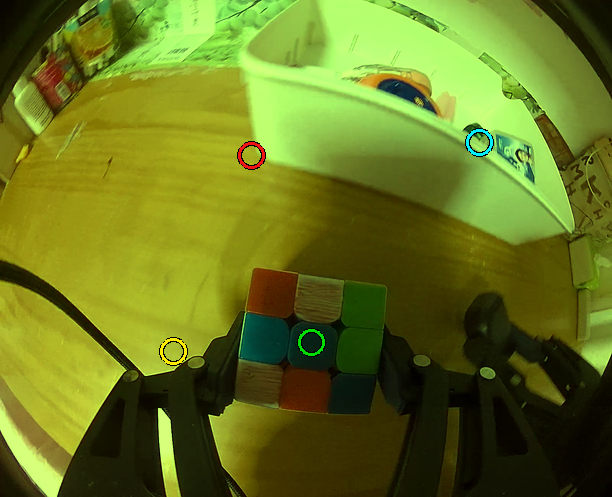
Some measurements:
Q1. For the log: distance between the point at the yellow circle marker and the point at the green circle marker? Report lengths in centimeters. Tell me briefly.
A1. Somewhere around 9.6 cm.

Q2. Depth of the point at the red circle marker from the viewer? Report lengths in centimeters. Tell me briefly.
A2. Approximately 16.0 cm.

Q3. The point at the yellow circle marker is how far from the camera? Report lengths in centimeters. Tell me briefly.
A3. 12.0 cm or so.

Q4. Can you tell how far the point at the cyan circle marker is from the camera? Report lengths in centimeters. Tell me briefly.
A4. Looks like 8.9 cm.

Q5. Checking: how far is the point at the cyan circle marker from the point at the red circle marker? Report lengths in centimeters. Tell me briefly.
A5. roughly 15.1 cm

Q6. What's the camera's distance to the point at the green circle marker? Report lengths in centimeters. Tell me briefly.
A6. 8.2 cm, roughly.

